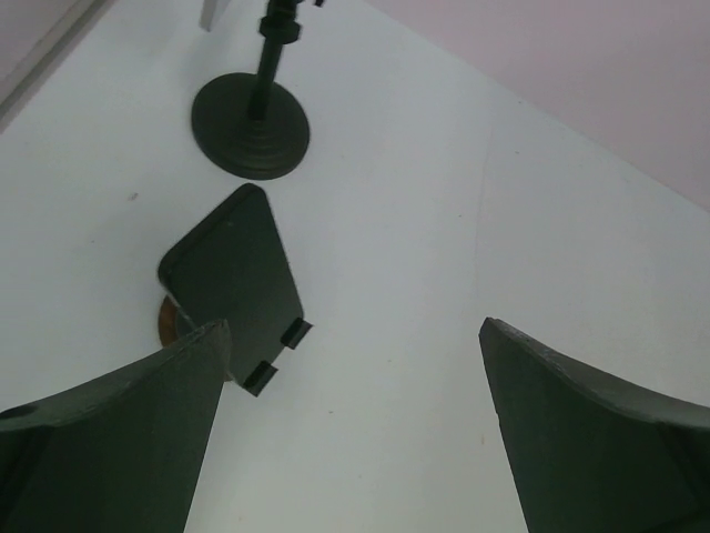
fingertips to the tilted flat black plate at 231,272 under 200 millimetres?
Yes.
